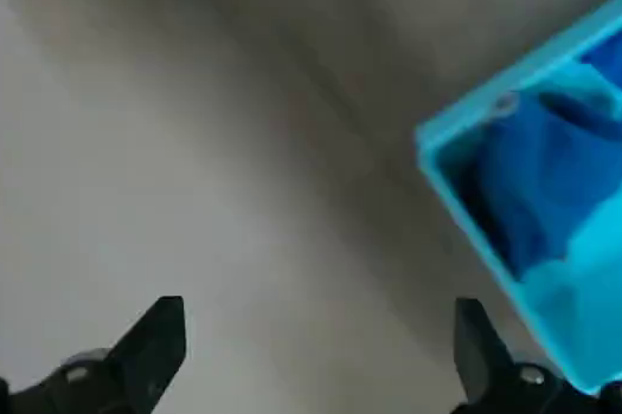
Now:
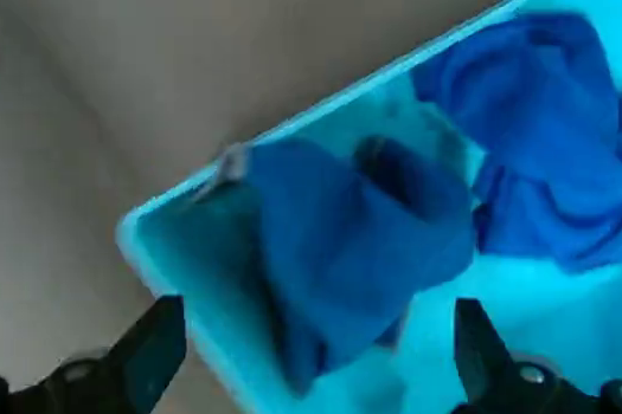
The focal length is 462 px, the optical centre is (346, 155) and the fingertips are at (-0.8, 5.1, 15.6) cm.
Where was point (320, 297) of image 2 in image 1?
[542, 199]
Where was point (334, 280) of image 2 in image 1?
[551, 187]
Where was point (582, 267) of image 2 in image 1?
out of view
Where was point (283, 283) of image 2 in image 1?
[522, 189]
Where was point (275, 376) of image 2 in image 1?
[499, 265]
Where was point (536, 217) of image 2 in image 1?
out of view
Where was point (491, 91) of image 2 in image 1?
out of view
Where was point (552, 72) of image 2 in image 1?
out of view
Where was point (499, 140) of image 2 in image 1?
out of view
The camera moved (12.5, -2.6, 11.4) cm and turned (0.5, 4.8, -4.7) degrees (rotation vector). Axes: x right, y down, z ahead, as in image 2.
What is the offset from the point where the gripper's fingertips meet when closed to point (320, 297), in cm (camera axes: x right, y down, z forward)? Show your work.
In image 1: (542, 199)
Lens distortion: small
With the camera's turn undone = (542, 199) rotated by (-0.5, -4.8, 4.7) degrees = (494, 216)
Parallax in x = 494 - 320 = 174 px
Pixels from centre = 494 - 346 = 148 px
Depth = (focal length * move right - pixels from centre * move ahead) / parallax = (462 * 12.5 - 148 * 11.4) / 174 = (5775 - 1687.2) / 174 = 4087.8 / 174 = 23.5 cm
Right of the camera = (x - centre x) * depth / focal length = (320 - 346) * 23.5 / 462 = -1.3 cm
Down from the camera = (y - centre y) * depth / focal length = (297 - 155) * 23.5 / 462 = 7.2 cm
Offset = (right, down, depth) - fingertips = (-1.3, 7.2, 23.5) - (-0.8, 5.1, 15.6) = (-0.5, 2.1, 7.9) cm
Would the fingertips close on that exact spot? no
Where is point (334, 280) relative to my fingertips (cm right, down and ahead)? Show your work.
In image 1: (551, 187)
Lens distortion: small
With the camera's turn undone = (551, 187) rotated by (-0.5, -4.8, 4.7) degrees = (503, 205)
Parallax in x = 503 - 334 = 169 px
Pixels from centre = 503 - 346 = 157 px
Depth = (focal length * move right - pixels from centre * move ahead) / parallax = (462 * 12.5 - 157 * 11.4) / 169 = (5775 - 1789.8) / 169 = 3985.2 / 169 = 23.6 cm
Right of the camera = (x - centre x) * depth / focal length = (334 - 346) * 23.6 / 462 = -0.6 cm
Down from the camera = (y - centre y) * depth / focal length = (280 - 155) * 23.6 / 462 = 6.4 cm
Offset = (right, down, depth) - fingertips = (-0.6, 6.4, 23.6) - (-0.8, 5.1, 15.6) = (0.2, 1.3, 8.0) cm
Would the fingertips close on that exact spot? no
